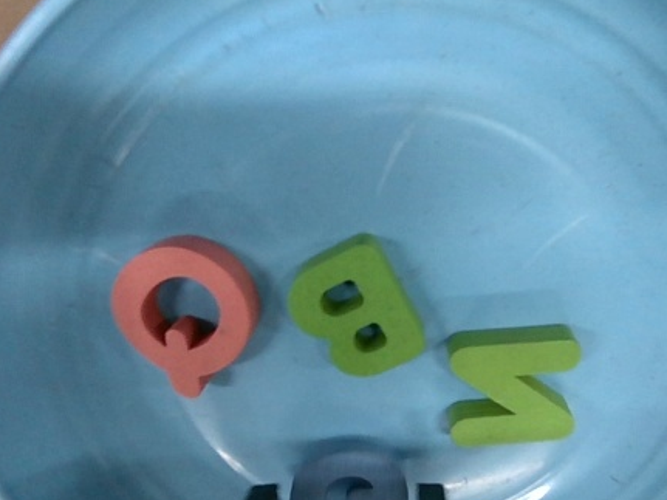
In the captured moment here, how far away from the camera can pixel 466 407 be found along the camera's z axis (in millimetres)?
147

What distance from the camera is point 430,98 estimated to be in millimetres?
128

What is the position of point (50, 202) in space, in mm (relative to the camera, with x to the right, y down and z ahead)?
(-61, -10, 135)

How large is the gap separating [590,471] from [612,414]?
0.018 metres

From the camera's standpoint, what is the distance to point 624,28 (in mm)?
115

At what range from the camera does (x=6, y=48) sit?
10.9 centimetres

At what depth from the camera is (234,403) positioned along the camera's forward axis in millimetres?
155

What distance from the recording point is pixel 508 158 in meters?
0.131

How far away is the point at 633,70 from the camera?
0.120 m

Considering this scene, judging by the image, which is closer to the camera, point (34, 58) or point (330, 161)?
point (34, 58)

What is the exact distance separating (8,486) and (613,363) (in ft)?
0.489

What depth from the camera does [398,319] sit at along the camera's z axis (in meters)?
0.136

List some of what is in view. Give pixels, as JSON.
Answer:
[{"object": "red ring-like letter", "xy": [183, 310]}, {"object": "blue ring-like letter", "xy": [344, 494]}]

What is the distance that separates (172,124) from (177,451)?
0.085m

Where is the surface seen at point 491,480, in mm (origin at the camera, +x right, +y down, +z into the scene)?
(43, 63, 157)

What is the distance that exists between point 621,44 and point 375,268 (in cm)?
6.8

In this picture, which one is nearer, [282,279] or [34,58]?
[34,58]
